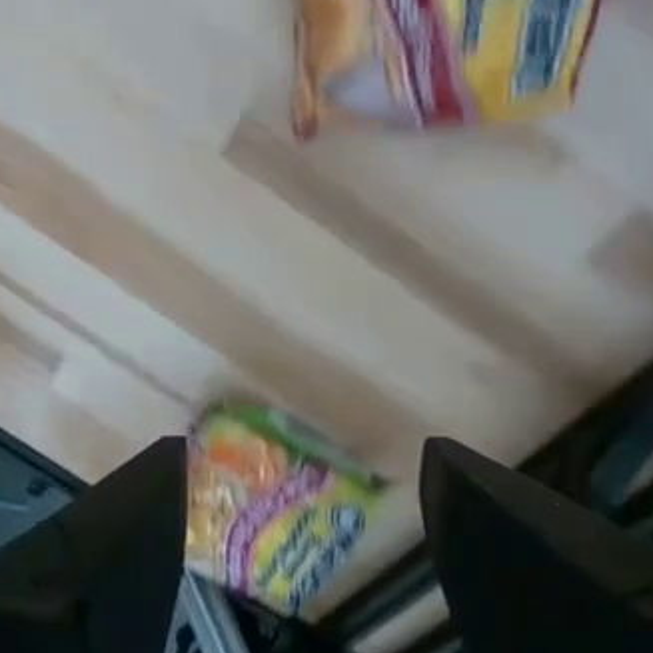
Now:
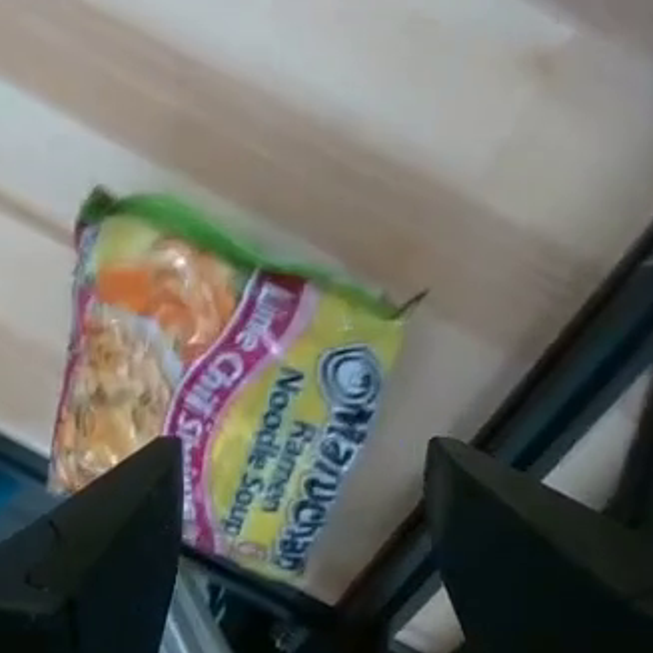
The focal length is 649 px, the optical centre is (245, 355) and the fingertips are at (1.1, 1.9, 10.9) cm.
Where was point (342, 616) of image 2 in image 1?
[319, 633]
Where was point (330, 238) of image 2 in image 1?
[344, 430]
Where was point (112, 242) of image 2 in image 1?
[221, 432]
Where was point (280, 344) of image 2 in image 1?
[309, 496]
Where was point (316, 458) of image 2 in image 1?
[319, 556]
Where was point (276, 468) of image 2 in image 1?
[294, 557]
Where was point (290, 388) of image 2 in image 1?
[310, 517]
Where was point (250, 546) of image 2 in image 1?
[271, 595]
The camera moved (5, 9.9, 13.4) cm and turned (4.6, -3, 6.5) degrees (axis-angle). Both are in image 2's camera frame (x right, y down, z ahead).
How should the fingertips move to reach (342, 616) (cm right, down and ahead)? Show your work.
In image 1: (319, 633)
Lens distortion: small
Without the rotation = (319, 633) rotated by (-4.6, 3, -6.5) degrees = (393, 687)
Parallax in y = 687 - 616 = 71 px
Pixels from centre = 687 - 355 = 332 px
Depth = (focal length * move down - pixels from centre * move ahead) / parallax = (649 * 9.9 - 332 * 13.4) / 71 = (6425.1 - 4448.8) / 71 = 1976.3 / 71 = 27.8 cm
Right of the camera = (x - centre x) * depth / focal length = (342 - 245) * 27.8 / 649 = 4.2 cm
Down from the camera = (y - centre y) * depth / focal length = (616 - 355) * 27.8 / 649 = 11.2 cm
From the fingertips = (right, down, depth) - fingertips = (4.2, 11.2, 27.8) - (1.1, 1.9, 10.9) = (3.1, 9.3, 16.9) cm
Between the fingers? no
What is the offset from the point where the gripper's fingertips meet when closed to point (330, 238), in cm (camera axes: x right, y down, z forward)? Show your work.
In image 1: (344, 430)
Lens distortion: small
Without the rotation = (344, 430) rotated by (-4.6, 3, -6.5) degrees = (391, 470)
Parallax in y = 470 - 238 = 232 px
Pixels from centre = 470 - 355 = 115 px
Depth = (focal length * move down - pixels from centre * move ahead) / parallax = (649 * 9.9 - 115 * 13.4) / 232 = (6425.1 - 1541) / 232 = 4884.1 / 232 = 21.1 cm
Right of the camera = (x - centre x) * depth / focal length = (330 - 245) * 21.1 / 649 = 2.8 cm
Down from the camera = (y - centre y) * depth / focal length = (238 - 355) * 21.1 / 649 = -3.8 cm
From the fingertips = (right, down, depth) - fingertips = (2.8, -3.8, 21.1) - (1.1, 1.9, 10.9) = (1.7, -5.7, 10.2) cm
Between the fingers? no
